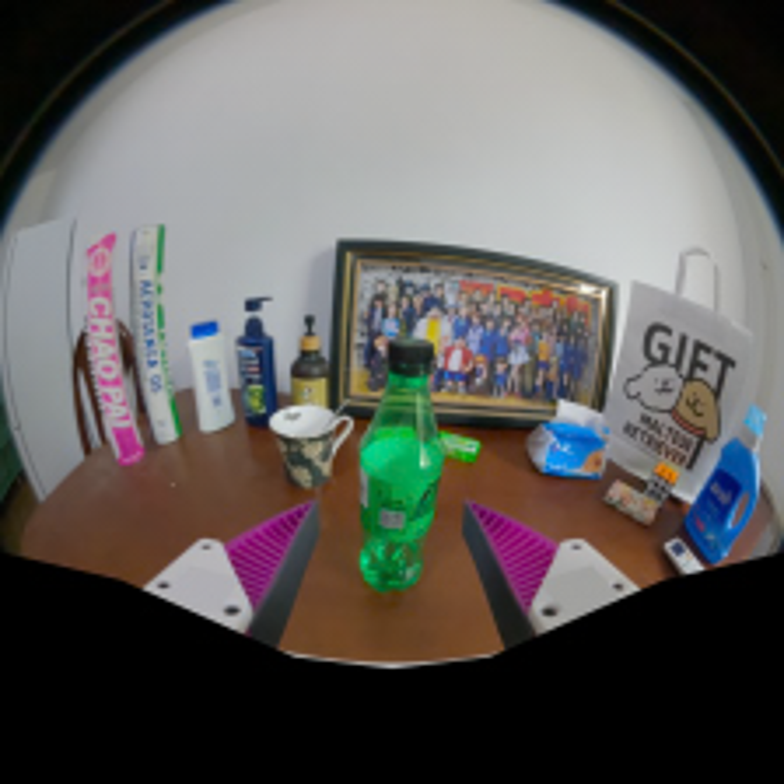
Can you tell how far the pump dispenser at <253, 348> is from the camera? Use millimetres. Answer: Close to 494 millimetres.
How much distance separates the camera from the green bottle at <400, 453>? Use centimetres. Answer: It's roughly 20.1 centimetres from the lens.
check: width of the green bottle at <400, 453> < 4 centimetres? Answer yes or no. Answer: No.
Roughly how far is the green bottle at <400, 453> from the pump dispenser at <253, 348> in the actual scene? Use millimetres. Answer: Estimated: 401 millimetres.
